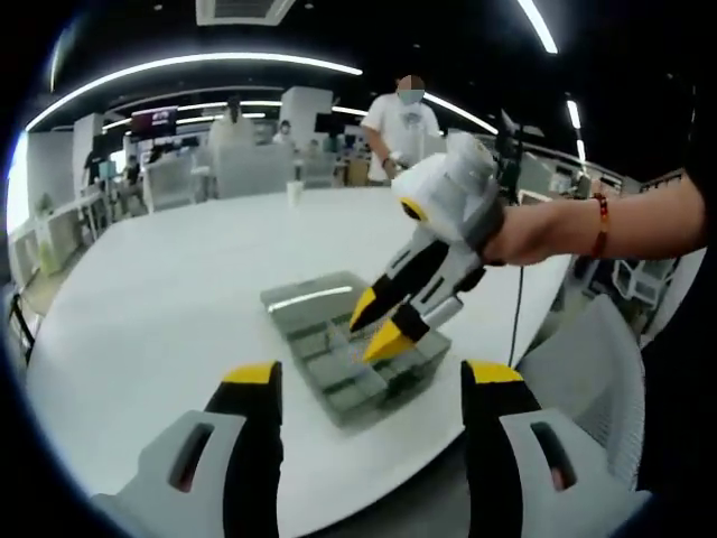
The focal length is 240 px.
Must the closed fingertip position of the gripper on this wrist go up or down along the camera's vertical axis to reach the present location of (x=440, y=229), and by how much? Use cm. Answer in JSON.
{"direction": "up", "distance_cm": 7.5}

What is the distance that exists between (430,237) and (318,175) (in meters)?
2.969

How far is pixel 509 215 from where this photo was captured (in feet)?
0.572

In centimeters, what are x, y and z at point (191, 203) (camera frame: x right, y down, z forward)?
(-159.5, -51.8, 165.8)

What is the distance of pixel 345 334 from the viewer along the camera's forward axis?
310 mm

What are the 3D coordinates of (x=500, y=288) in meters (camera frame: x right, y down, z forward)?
(0.302, 0.063, 0.486)

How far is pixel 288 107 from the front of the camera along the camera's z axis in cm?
421.5

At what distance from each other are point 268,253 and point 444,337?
1.399ft

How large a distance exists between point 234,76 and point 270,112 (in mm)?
1452

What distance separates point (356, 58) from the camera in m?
3.069

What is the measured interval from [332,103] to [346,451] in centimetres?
588.6

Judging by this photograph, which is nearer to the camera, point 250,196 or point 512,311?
point 512,311

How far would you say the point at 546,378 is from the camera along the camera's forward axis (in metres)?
0.230

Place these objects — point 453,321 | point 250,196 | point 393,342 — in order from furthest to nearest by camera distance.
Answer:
point 250,196 → point 453,321 → point 393,342

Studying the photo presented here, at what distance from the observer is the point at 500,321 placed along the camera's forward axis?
0.383m

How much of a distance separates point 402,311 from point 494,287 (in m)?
0.389

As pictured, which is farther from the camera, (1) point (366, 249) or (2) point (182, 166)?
(2) point (182, 166)

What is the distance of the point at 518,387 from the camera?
0.236ft

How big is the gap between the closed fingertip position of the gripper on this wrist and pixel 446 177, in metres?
0.127

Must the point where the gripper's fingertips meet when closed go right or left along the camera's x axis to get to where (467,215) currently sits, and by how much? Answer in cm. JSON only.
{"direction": "right", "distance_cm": 7.3}

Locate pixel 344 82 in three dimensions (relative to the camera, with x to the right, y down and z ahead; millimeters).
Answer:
(-521, -3856, 4072)

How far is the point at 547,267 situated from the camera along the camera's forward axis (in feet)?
2.099

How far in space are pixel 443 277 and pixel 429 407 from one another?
0.161m

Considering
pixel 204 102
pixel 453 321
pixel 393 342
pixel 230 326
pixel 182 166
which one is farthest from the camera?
pixel 204 102

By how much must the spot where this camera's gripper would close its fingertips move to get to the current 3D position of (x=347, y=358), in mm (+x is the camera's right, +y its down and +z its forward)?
(-21, 60, 133)

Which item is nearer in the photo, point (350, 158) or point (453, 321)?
point (453, 321)

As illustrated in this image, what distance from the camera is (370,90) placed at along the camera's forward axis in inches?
172.04
